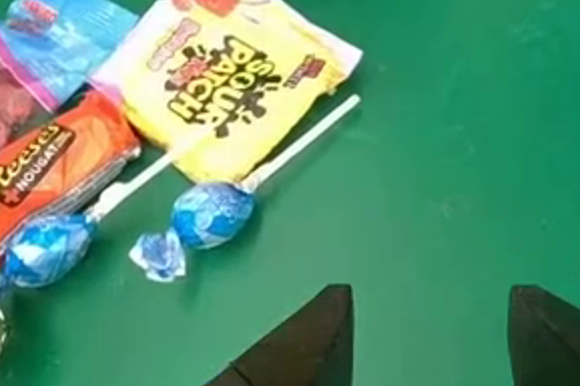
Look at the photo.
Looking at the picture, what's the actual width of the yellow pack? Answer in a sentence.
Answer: The yellow pack is approximately 7 cm in width.
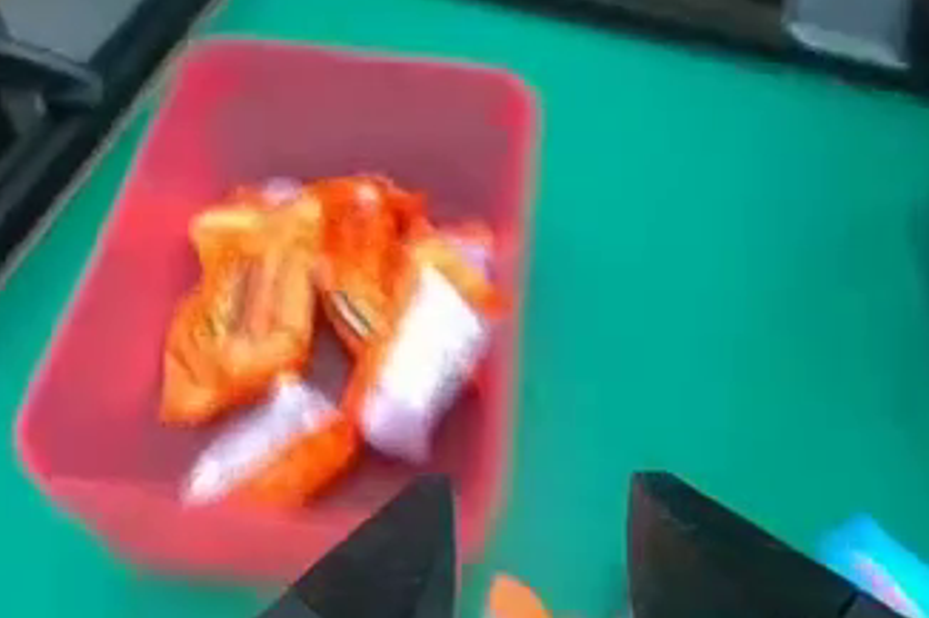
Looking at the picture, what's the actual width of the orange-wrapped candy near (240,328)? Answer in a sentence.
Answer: The orange-wrapped candy near (240,328) is approximately 5 cm in width.
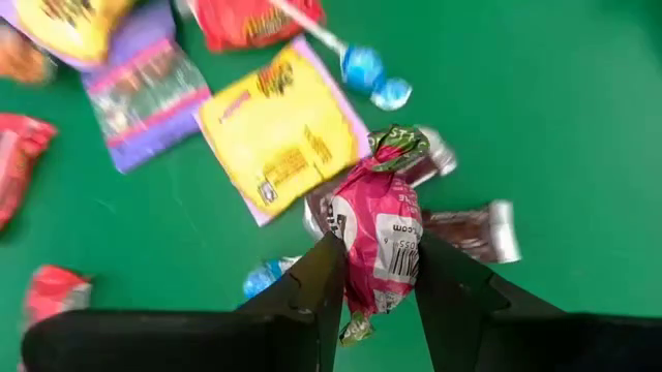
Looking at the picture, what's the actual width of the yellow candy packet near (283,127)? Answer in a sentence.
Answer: The yellow candy packet near (283,127) is approximately 8 cm in width.
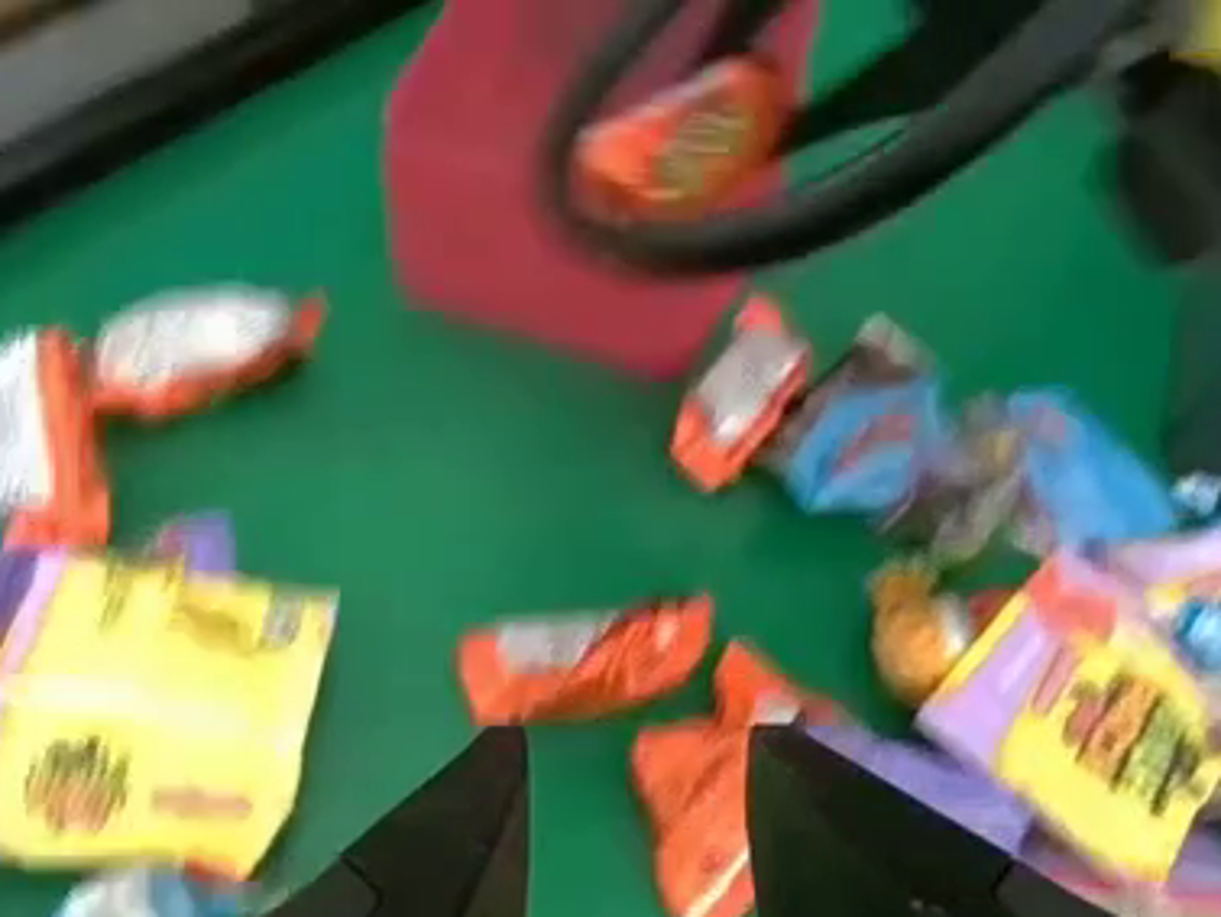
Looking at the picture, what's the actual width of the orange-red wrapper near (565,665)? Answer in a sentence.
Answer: The orange-red wrapper near (565,665) is approximately 3 cm in width.
